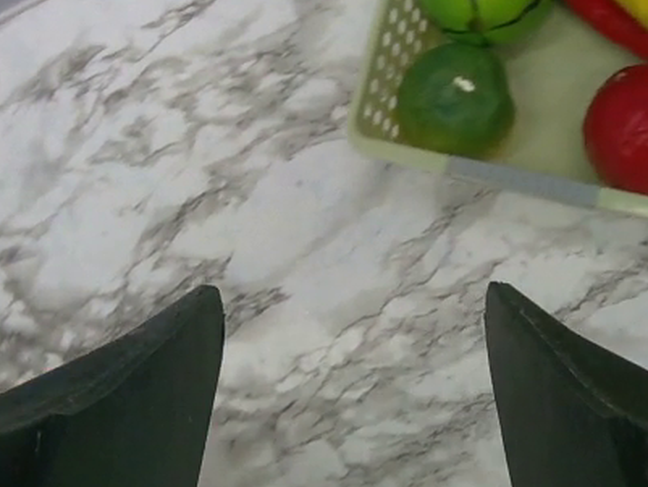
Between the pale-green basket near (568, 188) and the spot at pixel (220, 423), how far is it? ~302 mm.
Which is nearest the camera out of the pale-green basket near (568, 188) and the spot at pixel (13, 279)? The pale-green basket near (568, 188).
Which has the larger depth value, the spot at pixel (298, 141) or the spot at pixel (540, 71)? The spot at pixel (298, 141).
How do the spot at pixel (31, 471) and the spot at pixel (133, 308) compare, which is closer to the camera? The spot at pixel (31, 471).
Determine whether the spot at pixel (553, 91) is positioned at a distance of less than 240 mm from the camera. No.
